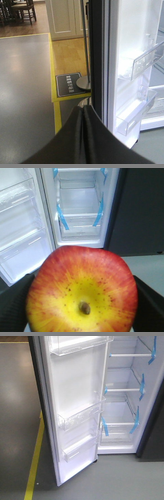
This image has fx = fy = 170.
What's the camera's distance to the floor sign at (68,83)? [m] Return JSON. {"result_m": 2.07}
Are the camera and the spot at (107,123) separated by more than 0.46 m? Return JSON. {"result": true}
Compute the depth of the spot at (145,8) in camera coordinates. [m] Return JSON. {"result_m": 0.67}
